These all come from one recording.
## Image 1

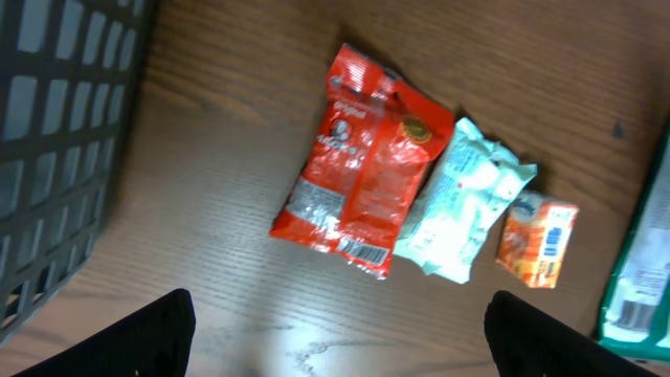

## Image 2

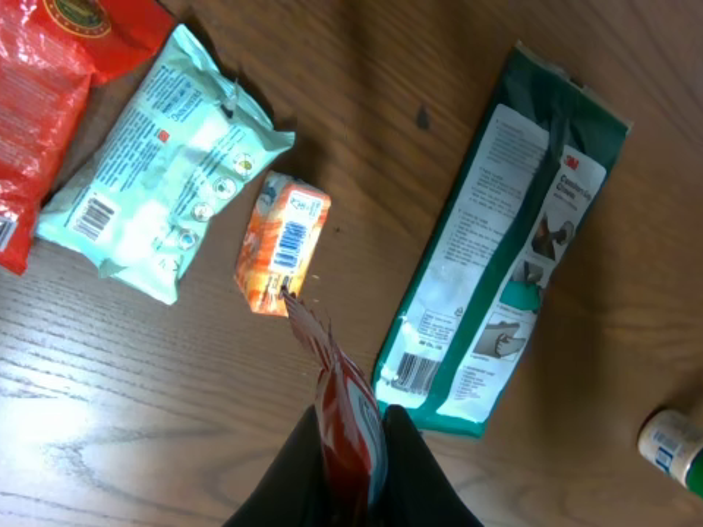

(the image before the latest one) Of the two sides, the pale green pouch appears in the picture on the right.
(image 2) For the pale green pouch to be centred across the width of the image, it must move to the right.
